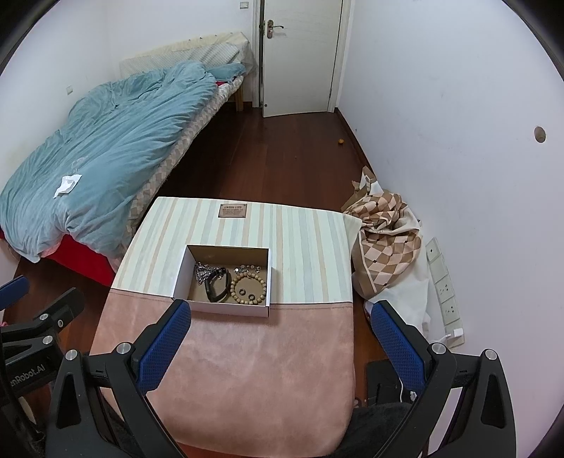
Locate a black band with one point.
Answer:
(216, 287)

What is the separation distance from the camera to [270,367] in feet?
1.159

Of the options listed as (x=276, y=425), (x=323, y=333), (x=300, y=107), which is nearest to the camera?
(x=276, y=425)

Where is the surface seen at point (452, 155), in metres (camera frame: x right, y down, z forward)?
(0.639, -0.312, 0.575)

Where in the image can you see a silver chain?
(201,272)

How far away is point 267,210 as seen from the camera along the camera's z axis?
0.580 metres

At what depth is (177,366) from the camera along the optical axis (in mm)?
336

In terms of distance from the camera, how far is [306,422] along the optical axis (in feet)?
0.944

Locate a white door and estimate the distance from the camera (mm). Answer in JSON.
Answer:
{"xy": [300, 53], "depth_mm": 1586}

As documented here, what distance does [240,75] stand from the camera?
155.5cm

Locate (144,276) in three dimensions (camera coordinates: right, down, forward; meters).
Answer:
(-0.326, 0.088, 0.444)

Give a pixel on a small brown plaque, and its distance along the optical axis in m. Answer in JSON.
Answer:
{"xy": [232, 210], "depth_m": 0.574}

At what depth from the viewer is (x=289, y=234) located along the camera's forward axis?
537mm

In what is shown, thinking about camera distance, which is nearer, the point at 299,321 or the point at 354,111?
the point at 299,321

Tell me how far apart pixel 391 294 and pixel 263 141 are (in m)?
1.481

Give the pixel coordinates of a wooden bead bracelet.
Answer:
(247, 289)

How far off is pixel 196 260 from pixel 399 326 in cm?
45.5

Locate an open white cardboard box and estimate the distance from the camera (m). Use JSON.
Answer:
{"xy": [179, 271], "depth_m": 0.386}

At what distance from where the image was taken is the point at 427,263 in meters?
0.756

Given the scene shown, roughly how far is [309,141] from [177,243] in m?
1.534

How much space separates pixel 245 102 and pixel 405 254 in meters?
2.274

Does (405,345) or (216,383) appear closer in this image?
(405,345)

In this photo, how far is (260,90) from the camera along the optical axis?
1.971 metres
